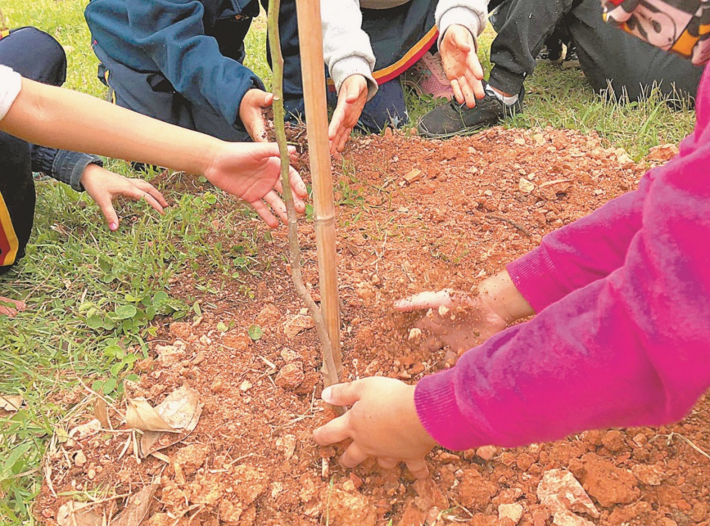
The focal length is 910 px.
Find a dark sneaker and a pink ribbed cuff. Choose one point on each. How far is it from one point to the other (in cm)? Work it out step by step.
Dark sneaker: at (466, 116), depth ≈ 145.9 cm
Pink ribbed cuff: at (444, 412), depth ≈ 79.8 cm
Difference in the image plane ≈ 37.9 cm
Depth difference = 145.9 - 79.8 = 66.1 cm
Distance = sqrt(difference in the image plane^2 + depth difference^2) = sqrt(37.9^2 + 66.1^2) = 76.2 cm
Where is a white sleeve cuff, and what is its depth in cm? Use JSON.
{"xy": [353, 69], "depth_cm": 135.1}
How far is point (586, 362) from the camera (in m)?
0.742
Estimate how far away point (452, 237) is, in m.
1.178
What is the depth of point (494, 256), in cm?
113.4
